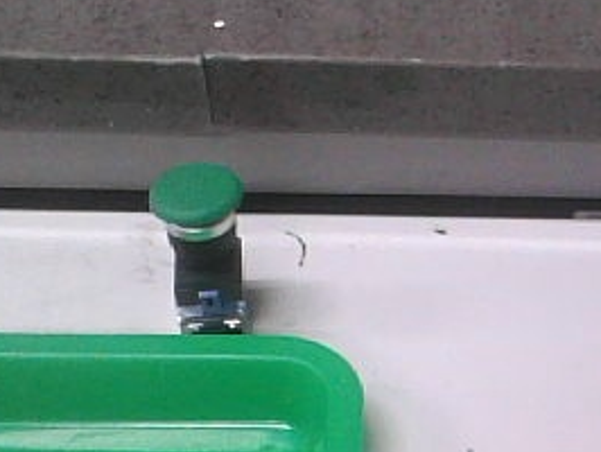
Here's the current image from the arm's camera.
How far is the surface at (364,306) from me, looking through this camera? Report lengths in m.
0.515 metres or so.
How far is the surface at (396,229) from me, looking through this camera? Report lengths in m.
0.556 metres or so.
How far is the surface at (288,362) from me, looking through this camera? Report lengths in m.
0.450 metres or so.
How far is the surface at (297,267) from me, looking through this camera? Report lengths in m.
0.538 metres or so.
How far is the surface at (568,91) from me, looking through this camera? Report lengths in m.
0.497 metres or so.
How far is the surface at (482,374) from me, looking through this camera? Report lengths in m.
0.477 metres or so.
